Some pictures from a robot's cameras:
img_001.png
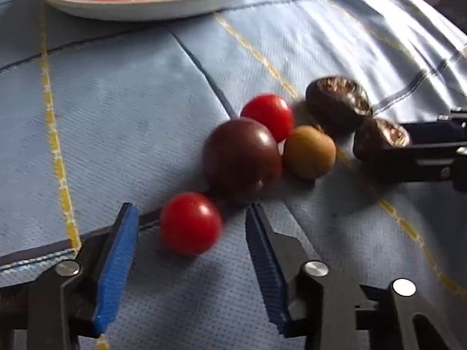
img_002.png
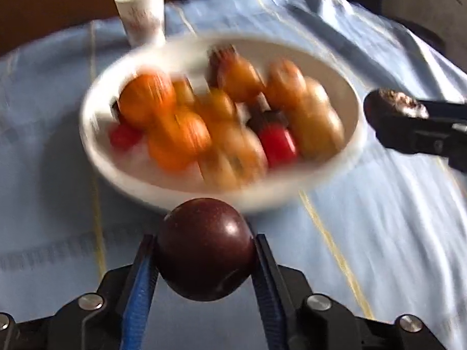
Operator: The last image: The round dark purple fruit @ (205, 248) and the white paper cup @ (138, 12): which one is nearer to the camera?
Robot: the round dark purple fruit
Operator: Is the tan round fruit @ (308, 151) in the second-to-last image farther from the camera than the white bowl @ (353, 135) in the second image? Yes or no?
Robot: no
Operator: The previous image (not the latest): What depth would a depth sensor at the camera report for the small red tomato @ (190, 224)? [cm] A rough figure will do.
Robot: 12 cm
